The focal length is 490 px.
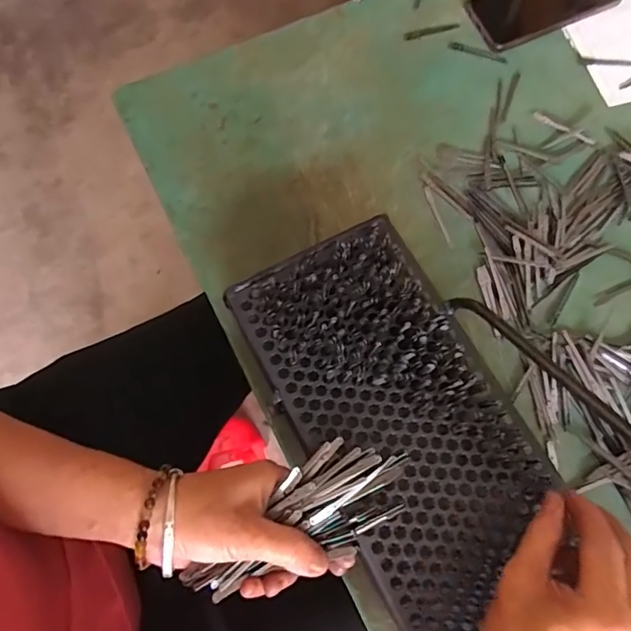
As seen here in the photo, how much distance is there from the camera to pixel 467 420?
34.3cm

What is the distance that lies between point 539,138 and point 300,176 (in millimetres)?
250

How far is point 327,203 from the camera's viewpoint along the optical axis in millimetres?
475

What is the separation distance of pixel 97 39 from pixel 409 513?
149.9 centimetres

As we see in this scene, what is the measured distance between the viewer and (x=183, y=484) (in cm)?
30.4

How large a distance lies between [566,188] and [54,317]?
1030 millimetres

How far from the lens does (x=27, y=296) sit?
1117mm

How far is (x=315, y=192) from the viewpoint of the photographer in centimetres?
48.0

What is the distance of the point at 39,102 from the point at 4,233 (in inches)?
13.57

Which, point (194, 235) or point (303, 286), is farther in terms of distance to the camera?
point (194, 235)

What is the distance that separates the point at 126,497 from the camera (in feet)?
0.959

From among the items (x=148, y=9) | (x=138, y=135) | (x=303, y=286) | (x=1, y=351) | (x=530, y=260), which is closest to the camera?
(x=303, y=286)

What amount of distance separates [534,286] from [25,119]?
132.7 cm

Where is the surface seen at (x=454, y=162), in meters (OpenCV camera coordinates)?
(0.139, -0.154, 0.484)

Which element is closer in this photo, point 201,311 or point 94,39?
point 201,311

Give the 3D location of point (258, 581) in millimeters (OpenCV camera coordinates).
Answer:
(-35, 163, 307)

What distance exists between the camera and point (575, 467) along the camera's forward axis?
39.5cm

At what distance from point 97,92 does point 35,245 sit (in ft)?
1.388

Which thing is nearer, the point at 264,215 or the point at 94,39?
the point at 264,215

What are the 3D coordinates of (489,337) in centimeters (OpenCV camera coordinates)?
(15.4, 1.9, 43.0)

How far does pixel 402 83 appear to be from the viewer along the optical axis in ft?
1.687

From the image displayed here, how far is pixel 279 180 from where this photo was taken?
1.586 ft

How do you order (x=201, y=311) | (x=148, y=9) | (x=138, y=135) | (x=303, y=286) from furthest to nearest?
(x=148, y=9), (x=201, y=311), (x=138, y=135), (x=303, y=286)
